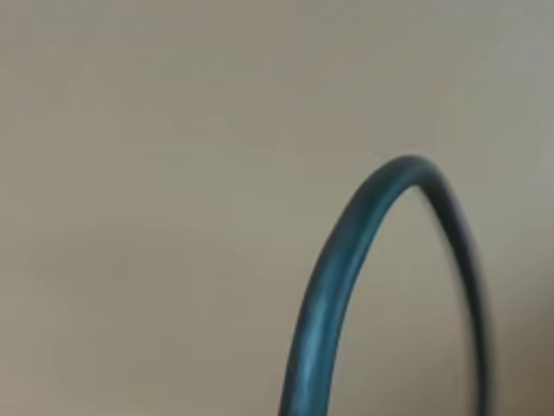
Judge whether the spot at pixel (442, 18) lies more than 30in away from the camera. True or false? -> False.
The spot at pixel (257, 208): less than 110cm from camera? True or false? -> True.
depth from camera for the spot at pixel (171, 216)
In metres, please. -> That's 0.518m.
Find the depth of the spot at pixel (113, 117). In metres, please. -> The spot at pixel (113, 117) sits about 0.451m away.
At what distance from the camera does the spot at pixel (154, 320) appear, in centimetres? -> The depth is 58.6cm.
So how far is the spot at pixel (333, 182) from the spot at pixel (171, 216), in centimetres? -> roughly 12.6cm
